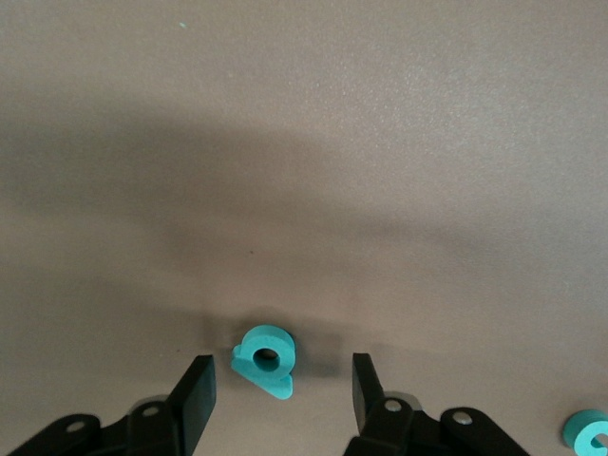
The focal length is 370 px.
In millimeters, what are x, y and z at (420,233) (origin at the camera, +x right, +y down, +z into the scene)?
(47, 0, 153)

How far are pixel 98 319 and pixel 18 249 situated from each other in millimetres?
40

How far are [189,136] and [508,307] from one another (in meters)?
0.156

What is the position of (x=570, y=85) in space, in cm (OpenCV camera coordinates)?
(10.3, -5.7, 14.2)

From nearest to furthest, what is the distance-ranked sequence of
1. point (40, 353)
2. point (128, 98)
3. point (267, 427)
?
point (128, 98) → point (40, 353) → point (267, 427)

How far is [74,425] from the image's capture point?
103 mm

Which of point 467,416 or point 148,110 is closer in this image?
point 467,416

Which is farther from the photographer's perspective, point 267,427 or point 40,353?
point 267,427

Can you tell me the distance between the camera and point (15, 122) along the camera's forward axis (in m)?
0.128

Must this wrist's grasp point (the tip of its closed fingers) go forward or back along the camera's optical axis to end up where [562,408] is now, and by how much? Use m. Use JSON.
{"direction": "forward", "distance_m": 0.022}

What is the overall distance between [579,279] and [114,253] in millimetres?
202

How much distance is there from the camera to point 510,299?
0.166 metres

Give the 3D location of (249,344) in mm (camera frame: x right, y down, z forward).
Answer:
(-24, 46, 152)

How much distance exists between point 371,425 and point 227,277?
0.078 metres

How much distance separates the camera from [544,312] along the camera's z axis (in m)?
0.170

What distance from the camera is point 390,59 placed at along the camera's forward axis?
0.134 metres

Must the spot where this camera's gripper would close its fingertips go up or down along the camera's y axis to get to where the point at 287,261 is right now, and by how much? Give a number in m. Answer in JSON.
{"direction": "up", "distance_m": 0.050}

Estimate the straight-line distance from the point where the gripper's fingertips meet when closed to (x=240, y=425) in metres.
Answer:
0.036

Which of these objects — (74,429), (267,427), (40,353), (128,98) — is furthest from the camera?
(267,427)

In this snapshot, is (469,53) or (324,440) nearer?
(469,53)

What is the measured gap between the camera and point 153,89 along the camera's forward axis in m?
0.129

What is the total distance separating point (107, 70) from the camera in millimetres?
126

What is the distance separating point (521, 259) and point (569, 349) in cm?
5.7

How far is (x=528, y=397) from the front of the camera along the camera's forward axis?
0.183m

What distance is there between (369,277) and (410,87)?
0.253 ft

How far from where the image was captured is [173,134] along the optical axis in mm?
134

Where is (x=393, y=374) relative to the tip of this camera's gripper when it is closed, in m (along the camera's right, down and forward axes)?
(0.051, 0.004, 0.007)
